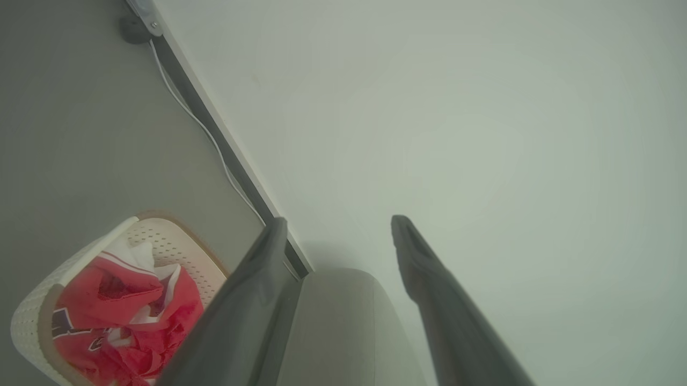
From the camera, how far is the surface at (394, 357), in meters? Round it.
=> Around 0.64 m
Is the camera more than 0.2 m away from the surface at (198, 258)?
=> Yes
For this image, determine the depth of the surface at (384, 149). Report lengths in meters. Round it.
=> Around 0.73 m
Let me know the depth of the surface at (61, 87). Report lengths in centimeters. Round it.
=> Around 43 cm
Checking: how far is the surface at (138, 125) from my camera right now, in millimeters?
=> Around 558 mm
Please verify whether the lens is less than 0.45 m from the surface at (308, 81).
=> No
